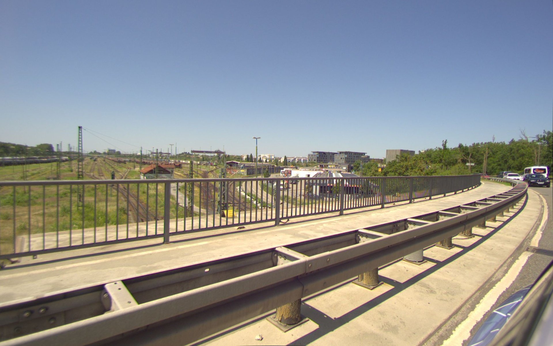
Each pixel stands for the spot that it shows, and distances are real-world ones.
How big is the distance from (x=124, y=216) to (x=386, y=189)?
152 ft

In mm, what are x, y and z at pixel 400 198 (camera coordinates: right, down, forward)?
(5336, 1152, 11944)

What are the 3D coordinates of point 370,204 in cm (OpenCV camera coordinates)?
(332, 114, 971)

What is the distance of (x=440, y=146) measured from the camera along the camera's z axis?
7927 cm

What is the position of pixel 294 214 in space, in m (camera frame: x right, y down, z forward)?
(0.55, 1.11, 7.44)

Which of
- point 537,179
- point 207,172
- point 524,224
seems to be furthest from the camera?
point 207,172

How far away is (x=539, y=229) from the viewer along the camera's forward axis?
7246mm

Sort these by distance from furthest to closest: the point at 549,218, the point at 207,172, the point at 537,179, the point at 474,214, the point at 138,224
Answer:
the point at 207,172 > the point at 138,224 > the point at 537,179 > the point at 549,218 > the point at 474,214

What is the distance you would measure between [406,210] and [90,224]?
41.4 meters

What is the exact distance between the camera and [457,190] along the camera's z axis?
51.2 feet

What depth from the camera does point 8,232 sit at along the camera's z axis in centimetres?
3524

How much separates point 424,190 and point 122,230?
34705mm

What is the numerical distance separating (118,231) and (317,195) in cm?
3499

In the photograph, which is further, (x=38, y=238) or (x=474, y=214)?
(x=38, y=238)

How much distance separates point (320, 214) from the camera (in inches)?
293

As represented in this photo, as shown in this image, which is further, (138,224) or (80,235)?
(138,224)

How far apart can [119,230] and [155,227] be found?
17.6 ft

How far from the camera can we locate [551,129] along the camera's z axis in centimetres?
4457

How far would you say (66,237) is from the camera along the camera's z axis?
33149 millimetres

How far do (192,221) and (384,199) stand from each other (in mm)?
34623

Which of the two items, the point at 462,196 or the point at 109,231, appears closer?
the point at 462,196

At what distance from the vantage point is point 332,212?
25.9 ft

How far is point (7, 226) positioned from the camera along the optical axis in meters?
38.3
